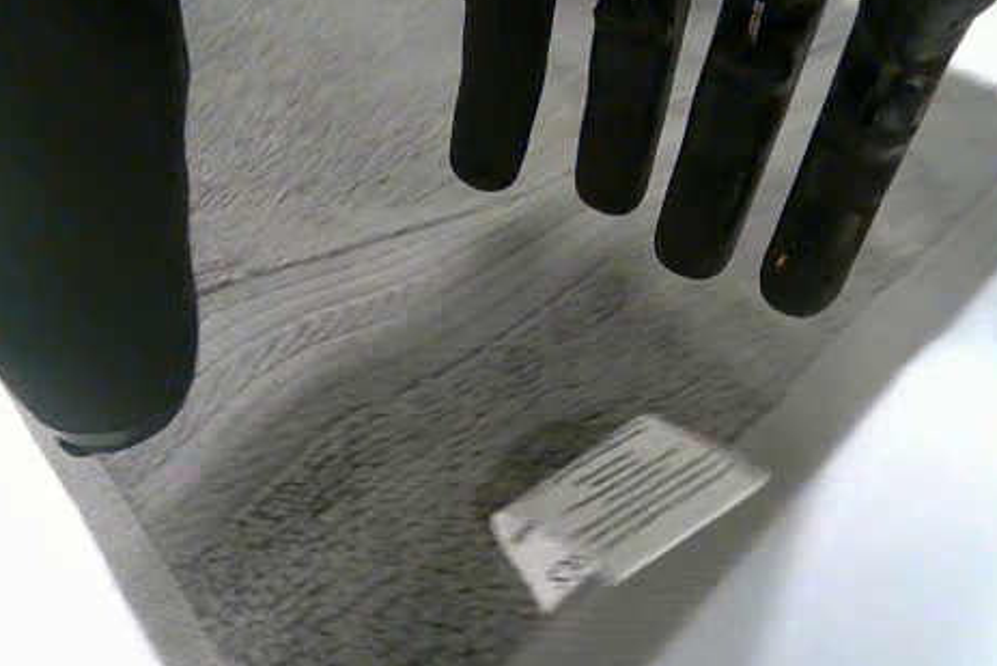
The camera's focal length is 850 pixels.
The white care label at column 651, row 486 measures 3 cm across.
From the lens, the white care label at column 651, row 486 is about 18 cm away.
